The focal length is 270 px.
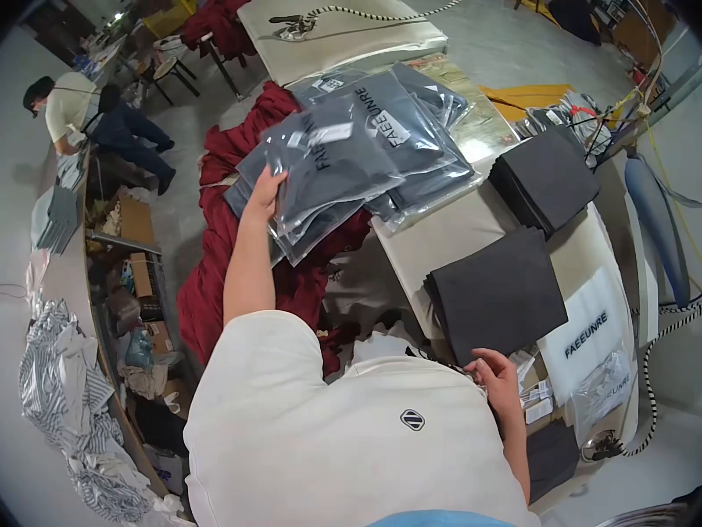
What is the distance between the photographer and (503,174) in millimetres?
644

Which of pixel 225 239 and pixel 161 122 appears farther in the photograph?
pixel 161 122

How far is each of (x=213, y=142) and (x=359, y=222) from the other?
26.08 inches

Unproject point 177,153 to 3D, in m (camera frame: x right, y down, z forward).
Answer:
(-1.418, -0.909, 1.757)

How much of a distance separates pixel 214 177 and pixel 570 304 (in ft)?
4.384

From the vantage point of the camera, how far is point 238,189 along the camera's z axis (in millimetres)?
828

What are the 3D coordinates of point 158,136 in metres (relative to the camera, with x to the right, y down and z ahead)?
(-1.636, -1.089, 1.688)

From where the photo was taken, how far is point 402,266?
0.741 metres

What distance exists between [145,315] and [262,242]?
1482 millimetres

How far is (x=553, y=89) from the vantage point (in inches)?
58.18

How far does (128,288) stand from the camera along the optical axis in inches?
54.09

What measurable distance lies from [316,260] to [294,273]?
0.270 feet

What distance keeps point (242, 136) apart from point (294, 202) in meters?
0.556

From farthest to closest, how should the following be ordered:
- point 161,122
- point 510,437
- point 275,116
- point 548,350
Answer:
1. point 161,122
2. point 275,116
3. point 548,350
4. point 510,437

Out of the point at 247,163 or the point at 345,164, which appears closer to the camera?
the point at 345,164

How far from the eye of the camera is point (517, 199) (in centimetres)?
63.6

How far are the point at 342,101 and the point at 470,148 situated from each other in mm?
467

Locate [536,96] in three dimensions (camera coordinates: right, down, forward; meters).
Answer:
(1.490, -1.352, 1.487)

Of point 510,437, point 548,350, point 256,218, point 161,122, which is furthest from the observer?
point 161,122

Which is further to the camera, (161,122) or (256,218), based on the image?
(161,122)

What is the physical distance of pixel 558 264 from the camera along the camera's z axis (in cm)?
67.8

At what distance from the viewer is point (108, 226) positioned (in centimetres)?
141.0

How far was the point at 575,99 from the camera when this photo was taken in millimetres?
1030
